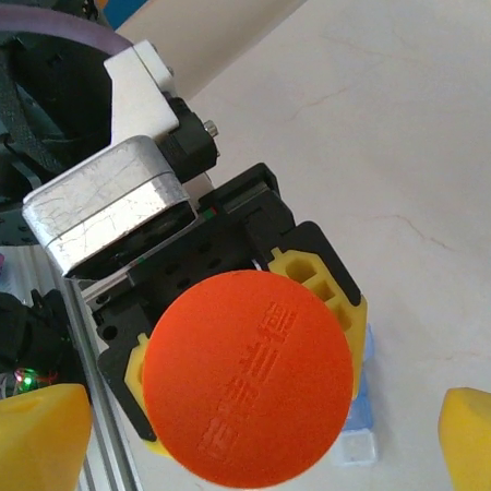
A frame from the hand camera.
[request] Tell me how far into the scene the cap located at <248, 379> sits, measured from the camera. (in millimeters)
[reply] I'd say 98 millimeters.
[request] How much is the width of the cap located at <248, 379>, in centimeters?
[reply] 4.9 centimeters wide.
